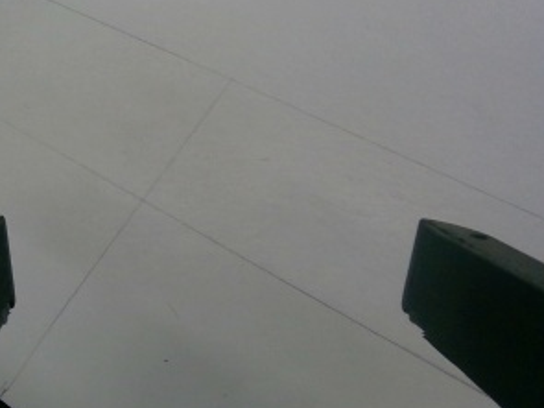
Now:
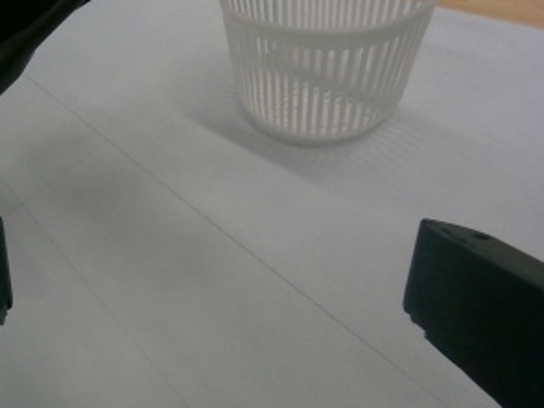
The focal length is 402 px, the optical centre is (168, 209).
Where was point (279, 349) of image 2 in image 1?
[89, 68]
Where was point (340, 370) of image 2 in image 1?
[141, 71]
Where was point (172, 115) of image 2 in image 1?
out of view
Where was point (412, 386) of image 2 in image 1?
[196, 70]
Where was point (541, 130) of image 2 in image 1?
out of view
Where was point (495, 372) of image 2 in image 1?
on the gripper
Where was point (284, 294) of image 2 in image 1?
[91, 29]
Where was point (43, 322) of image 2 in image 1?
out of view
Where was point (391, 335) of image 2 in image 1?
[181, 40]
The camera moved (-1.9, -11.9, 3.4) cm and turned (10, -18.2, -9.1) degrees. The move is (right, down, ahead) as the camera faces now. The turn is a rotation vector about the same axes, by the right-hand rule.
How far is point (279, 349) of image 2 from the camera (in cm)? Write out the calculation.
Match in image 1: (89, 68)
Lens distortion: small
Corrected for the turn = (89, 68) rotated by (-10, 18.2, 9.1) degrees = (235, 143)
Disparity in y = 143 − 349 = -206 px
Pixels from centre = 143 − 209 = -66 px
Depth = (focal length × move down − pixels from centre × move ahead) / disparity = (402 × (-11.9) − (-66) × 3.4) / (-206) = (-4783.8 − (-224.4)) / (-206) = -4559.4 / (-206) = 22.1 cm
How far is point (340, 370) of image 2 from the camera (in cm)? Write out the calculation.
Match in image 1: (141, 71)
Lens distortion: small
Corrected for the turn = (141, 71) rotated by (-10, 18.2, 9.1) degrees = (286, 150)
Disparity in y = 150 − 370 = -220 px
Pixels from centre = 150 − 209 = -59 px
Depth = (focal length × move down − pixels from centre × move ahead) / disparity = (402 × (-11.9) − (-59) × 3.4) / (-220) = (-4783.8 − (-200.6)) / (-220) = -4583.2 / (-220) = 20.8 cm
